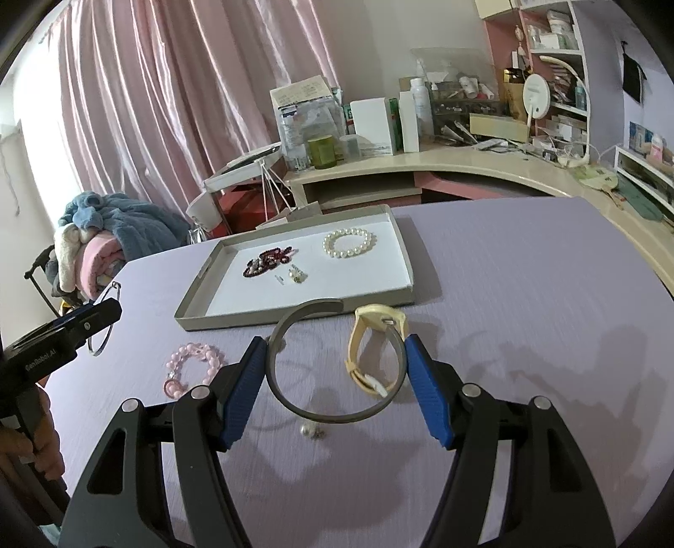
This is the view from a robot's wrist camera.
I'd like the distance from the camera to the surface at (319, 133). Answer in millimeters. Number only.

719

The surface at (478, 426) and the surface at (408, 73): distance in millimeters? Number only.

1173

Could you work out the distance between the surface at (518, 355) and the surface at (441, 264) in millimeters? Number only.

147

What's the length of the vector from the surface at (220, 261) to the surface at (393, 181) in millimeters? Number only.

586

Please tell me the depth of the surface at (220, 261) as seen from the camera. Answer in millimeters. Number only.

417

